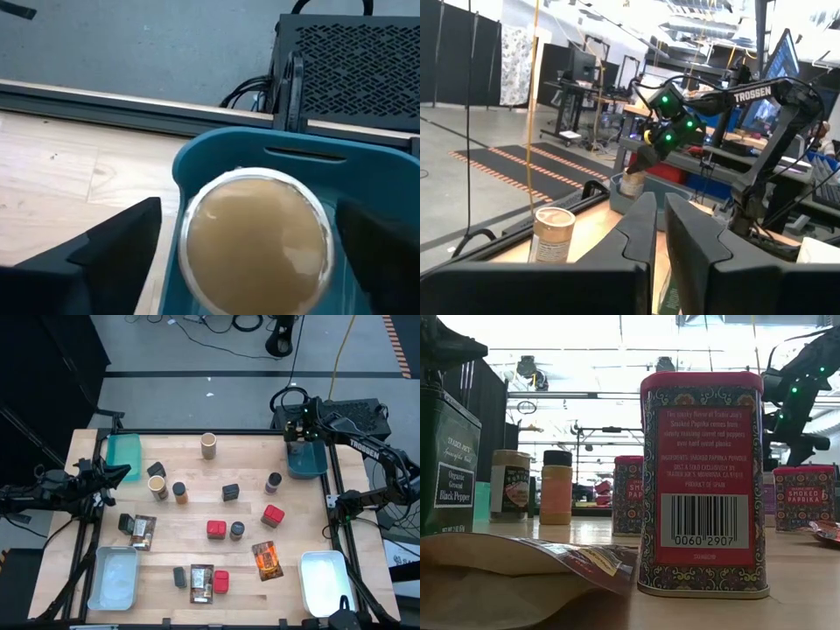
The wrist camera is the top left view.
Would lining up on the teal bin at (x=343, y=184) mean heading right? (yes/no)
yes
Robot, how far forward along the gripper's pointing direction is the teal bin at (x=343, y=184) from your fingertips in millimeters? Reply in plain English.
Approx. 74 mm.
